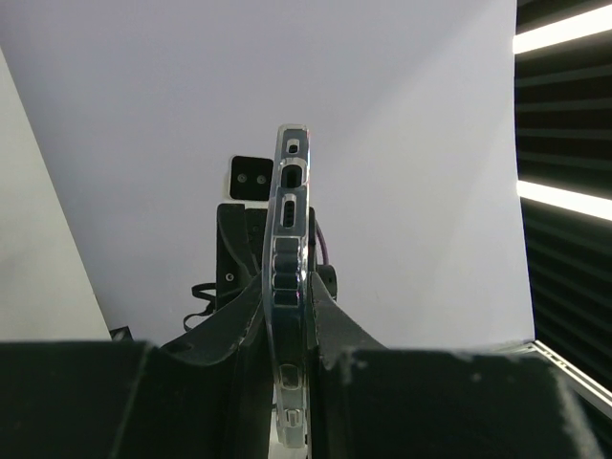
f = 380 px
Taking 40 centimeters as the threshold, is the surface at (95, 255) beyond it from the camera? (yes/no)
yes

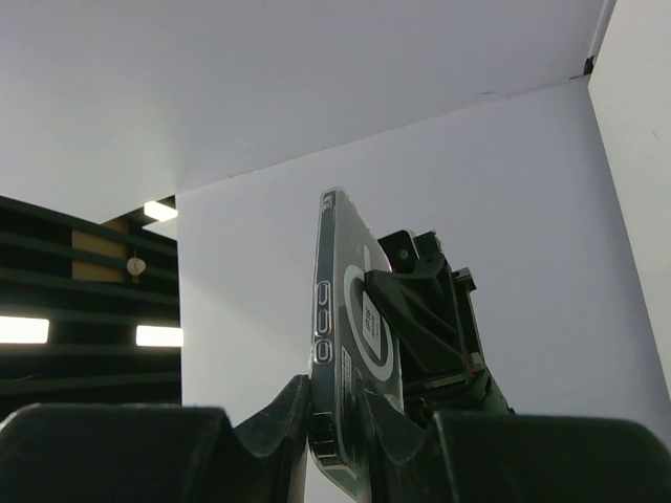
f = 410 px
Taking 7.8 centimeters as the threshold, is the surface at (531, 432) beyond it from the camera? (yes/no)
no

